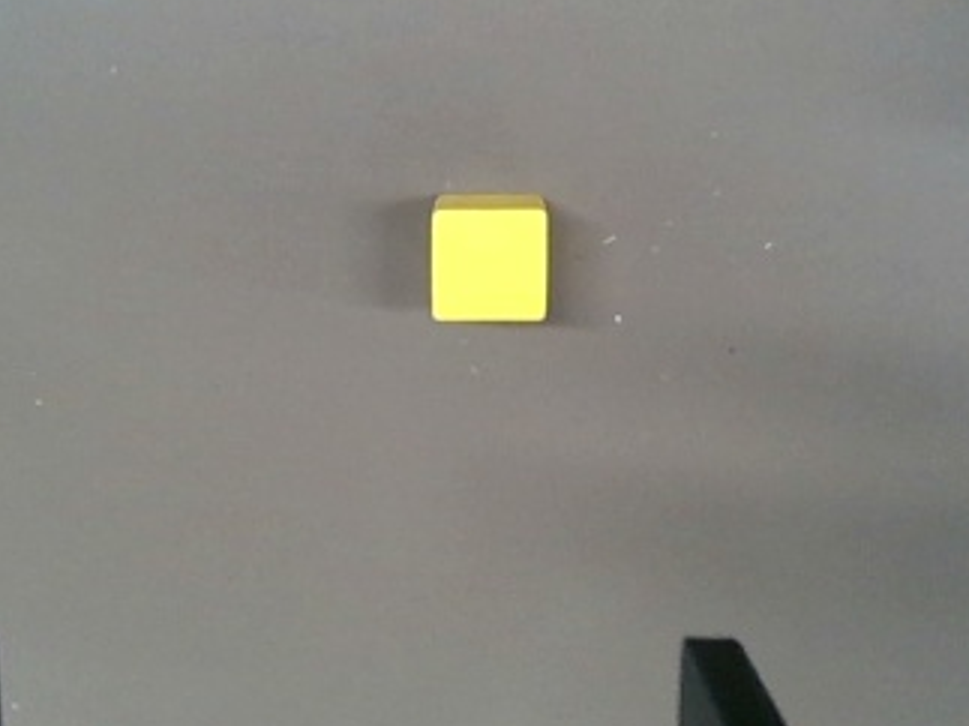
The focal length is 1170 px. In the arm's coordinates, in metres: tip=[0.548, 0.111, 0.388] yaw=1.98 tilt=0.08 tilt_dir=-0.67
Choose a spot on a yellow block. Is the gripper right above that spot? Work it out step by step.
Yellow block: pixel (490, 238)
Where the gripper would land: (452, 258)
Offset right in the picture ≈ 0.017 m
Offset up in the picture ≈ 0.008 m
Picture right, in the arm's axes = (cos(yaw), sin(yaw)) = (cos(1.98), sin(1.98)) = (-0.398, 0.917)
Picture up, in the arm's axes = (-sin(yaw), cos(yaw)) = (-0.917, -0.398)
Move = offset right × picture right + offset up × picture up = 0.017 × (-0.398, 0.917) + 0.008 × (-0.917, -0.398) = (-0.014, 0.012) m
Goal = tip + move = (0.548, 0.111) + (-0.014, 0.012) = (0.534, 0.123) m
Distance to move = √((-0.014)² + 0.012²) = 0.018 m
Lined up (within 0.02 m)? 0.018 < 0.02, so yes
